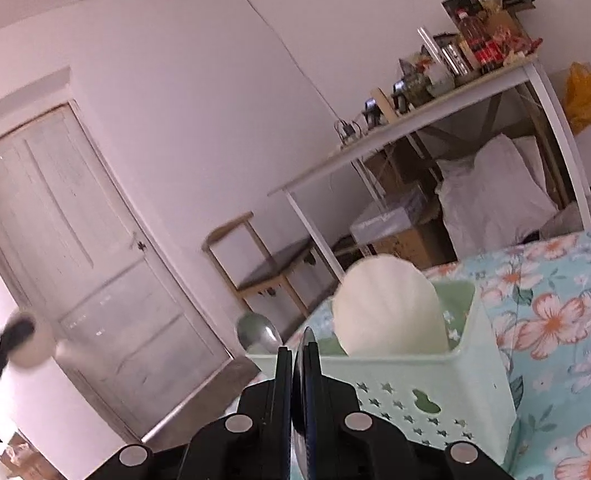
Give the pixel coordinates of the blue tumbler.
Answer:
No blue tumbler in this image.
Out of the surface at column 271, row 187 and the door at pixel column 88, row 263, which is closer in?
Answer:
The door at pixel column 88, row 263.
